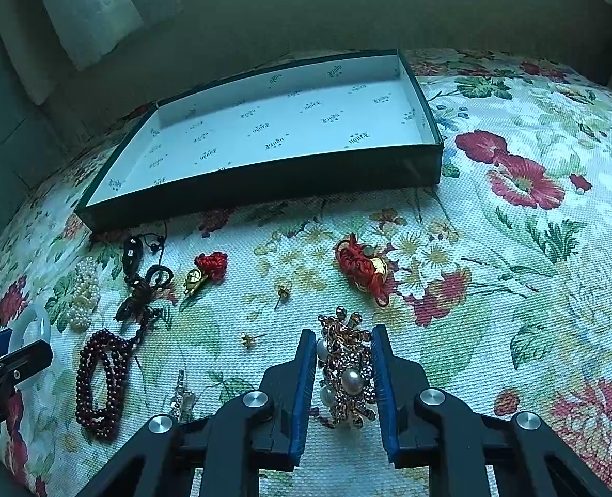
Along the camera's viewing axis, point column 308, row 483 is 4.5 inches out.
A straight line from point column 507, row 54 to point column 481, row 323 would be 20.6 inches long.
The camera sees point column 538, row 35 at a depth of 15.6 inches.
